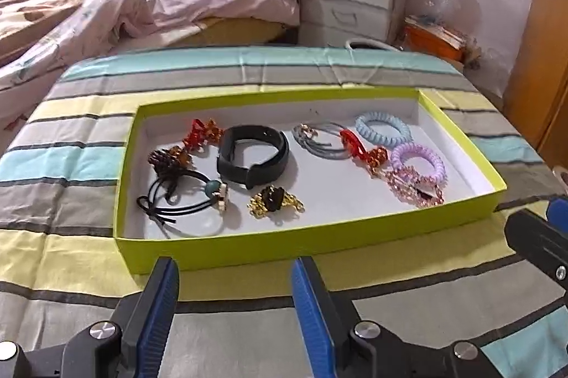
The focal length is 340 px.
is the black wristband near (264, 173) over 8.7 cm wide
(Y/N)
N

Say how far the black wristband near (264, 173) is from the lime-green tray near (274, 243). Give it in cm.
6.7 cm

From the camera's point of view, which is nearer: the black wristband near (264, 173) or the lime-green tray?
the lime-green tray

